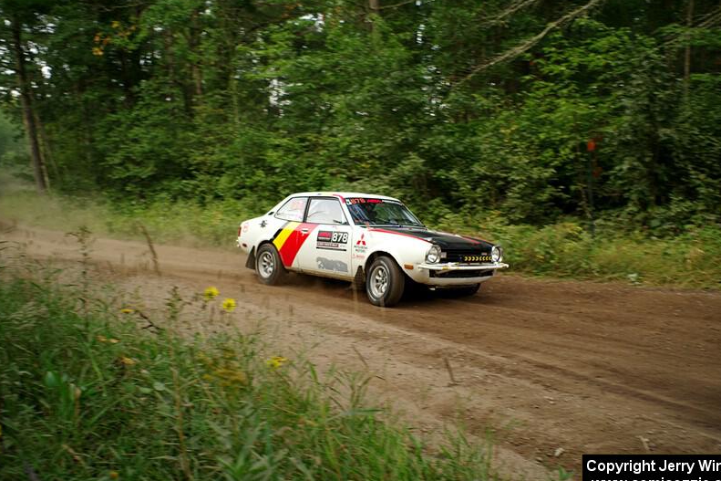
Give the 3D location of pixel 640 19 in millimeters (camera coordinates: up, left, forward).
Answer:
(7568, -9600, 20327)

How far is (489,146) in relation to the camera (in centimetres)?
1494

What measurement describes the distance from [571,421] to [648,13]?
19424 mm

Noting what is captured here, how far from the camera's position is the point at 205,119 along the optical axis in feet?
77.1

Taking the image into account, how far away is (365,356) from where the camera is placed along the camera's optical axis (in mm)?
6087

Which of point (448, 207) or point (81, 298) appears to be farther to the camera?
point (448, 207)

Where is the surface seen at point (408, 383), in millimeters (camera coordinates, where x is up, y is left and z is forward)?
(-1278, -432, 5325)

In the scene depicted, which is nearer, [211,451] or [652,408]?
[211,451]

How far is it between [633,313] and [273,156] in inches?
566

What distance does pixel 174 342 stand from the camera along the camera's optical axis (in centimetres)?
463

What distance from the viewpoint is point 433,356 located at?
20.2 ft

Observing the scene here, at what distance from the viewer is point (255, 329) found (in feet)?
21.1

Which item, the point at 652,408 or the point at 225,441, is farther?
the point at 652,408

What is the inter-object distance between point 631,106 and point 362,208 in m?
7.34

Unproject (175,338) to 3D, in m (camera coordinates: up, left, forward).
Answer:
(-0.77, 1.46, 4.70)

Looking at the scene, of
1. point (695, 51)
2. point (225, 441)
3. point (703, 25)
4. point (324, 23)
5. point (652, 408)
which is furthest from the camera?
point (324, 23)

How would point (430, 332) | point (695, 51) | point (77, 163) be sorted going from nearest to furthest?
point (430, 332), point (695, 51), point (77, 163)

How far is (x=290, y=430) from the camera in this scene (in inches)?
138

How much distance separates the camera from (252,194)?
2053 centimetres

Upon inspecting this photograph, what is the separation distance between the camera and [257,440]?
3.37 m

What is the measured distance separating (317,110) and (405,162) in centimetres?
653

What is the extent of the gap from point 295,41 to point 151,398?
22003 mm

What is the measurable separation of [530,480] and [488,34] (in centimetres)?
1764
